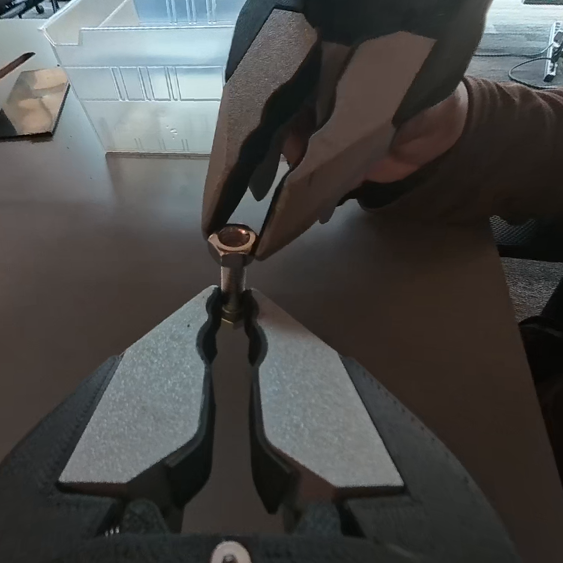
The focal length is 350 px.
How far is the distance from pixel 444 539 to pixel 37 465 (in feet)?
0.243

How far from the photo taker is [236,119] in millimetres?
137

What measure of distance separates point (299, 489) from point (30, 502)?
49mm

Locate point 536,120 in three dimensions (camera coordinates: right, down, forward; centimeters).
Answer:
(15.3, -9.6, 25.3)

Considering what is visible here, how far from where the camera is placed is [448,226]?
0.293 meters

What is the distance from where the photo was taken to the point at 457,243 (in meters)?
0.282

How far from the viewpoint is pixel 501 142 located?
25.5 cm

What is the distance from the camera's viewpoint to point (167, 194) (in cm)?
30.7

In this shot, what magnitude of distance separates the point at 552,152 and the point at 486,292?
0.096 meters

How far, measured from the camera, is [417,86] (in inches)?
5.44

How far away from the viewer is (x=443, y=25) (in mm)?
149

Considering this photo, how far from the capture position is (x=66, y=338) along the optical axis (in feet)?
0.664

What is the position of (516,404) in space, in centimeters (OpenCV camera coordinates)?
(12.4, 6.8, 19.9)

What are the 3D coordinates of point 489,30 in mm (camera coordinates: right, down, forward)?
(1396, -1707, 2879)

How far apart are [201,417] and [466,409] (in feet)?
0.564

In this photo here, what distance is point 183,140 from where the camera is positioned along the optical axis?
13.29 inches
